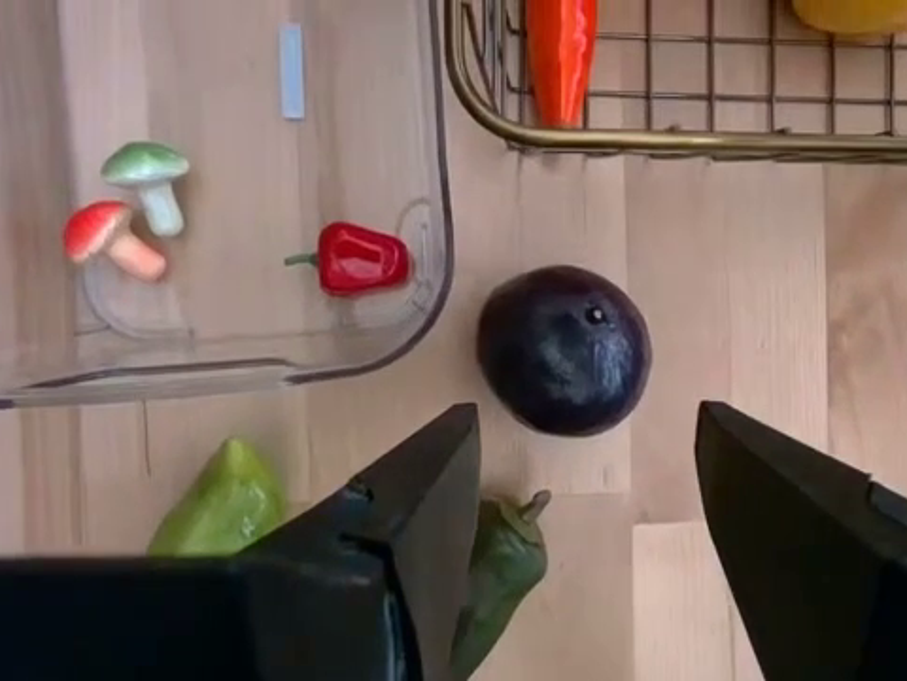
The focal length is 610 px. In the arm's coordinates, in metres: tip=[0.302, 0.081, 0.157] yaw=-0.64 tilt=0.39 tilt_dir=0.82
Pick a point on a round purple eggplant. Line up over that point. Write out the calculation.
Round purple eggplant: at (565, 349)
Where the gripper would land: (540, 404)
Error right in the picture ~ 0.009 m
Error up in the picture ~ 0.020 m
Picture right, in the arm's axes = (cos(yaw), sin(yaw)) = (cos(-0.64), sin(-0.64)) = (0.802, -0.597)
Picture up, in the arm's axes = (-sin(yaw), cos(yaw)) = (0.597, 0.802)
Move = error right * picture right + error up * picture up = 0.009 * (0.802, -0.597) + 0.020 * (0.597, 0.802) = (0.019, 0.011) m
Goal = tip + move = (0.302, 0.081) + (0.019, 0.011) = (0.321, 0.092) m
Distance to move = sqrt(0.019**2 + 0.011**2) = 0.022 m
Lined up already (within 0.02 m)? 0.022 >= 0.02, so no
